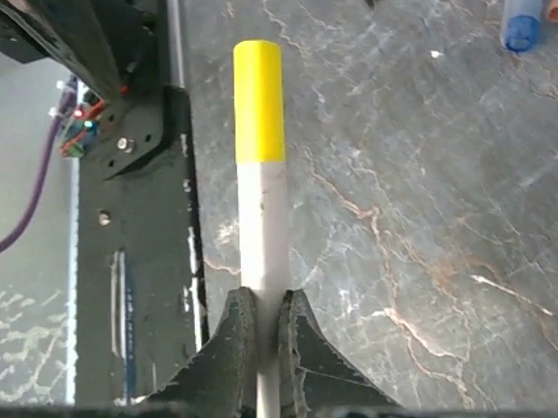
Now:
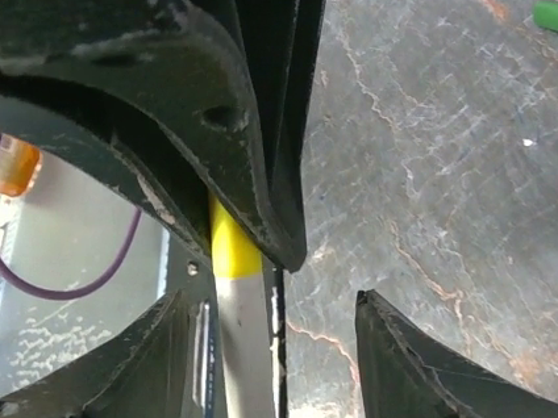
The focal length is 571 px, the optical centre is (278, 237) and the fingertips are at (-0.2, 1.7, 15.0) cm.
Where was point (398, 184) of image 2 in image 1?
[309, 109]
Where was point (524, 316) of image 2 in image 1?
[439, 224]
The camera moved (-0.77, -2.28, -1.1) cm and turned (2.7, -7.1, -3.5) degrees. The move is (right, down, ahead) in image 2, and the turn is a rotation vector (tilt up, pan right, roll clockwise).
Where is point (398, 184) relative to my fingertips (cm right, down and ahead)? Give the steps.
In image 1: (309, 109)
Lens distortion: small
Corrected for the turn = (309, 109) rotated by (-2.7, 7.1, 3.5) degrees = (387, 140)
Shift in y = 140 - 184 = -44 px
Pixels from centre = 140 - 237 = -97 px
Depth = (focal length * move down - pixels from centre * move ahead) / shift = (571 * (-2.28) - (-97) * (-1.1)) / (-44) = (-1301.88 - 106.7) / (-44) = -1408.58 / (-44) = 32.0 cm
Right of the camera = (x - centre x) * depth / focal length = (398 - 278) * 32.0 / 571 = 6.7 cm
Down from the camera = (y - centre y) * depth / focal length = (184 - 237) * 32.0 / 571 = -3.0 cm
Offset = (right, down, depth) - fingertips = (6.7, -3.0, 32.0) - (-0.2, 1.7, 15.0) = (6.9, -4.7, 17.0) cm
Between the fingers? no
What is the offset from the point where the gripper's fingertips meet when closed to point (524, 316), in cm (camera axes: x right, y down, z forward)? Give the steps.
In image 1: (439, 224)
Lens distortion: small
Corrected for the turn = (439, 224) rotated by (-2.7, 7.1, 3.5) degrees = (518, 263)
Shift in y = 263 - 316 = -53 px
Pixels from centre = 263 - 237 = 26 px
Depth = (focal length * move down - pixels from centre * move ahead) / shift = (571 * (-2.28) - 26 * (-1.1)) / (-53) = (-1301.88 - (-28.6)) / (-53) = -1273.28 / (-53) = 24.0 cm
Right of the camera = (x - centre x) * depth / focal length = (524 - 278) * 24.0 / 571 = 10.3 cm
Down from the camera = (y - centre y) * depth / focal length = (316 - 237) * 24.0 / 571 = 3.3 cm
Offset = (right, down, depth) - fingertips = (10.3, 3.3, 24.0) - (-0.2, 1.7, 15.0) = (10.5, 1.6, 9.0) cm
Between the fingers? no
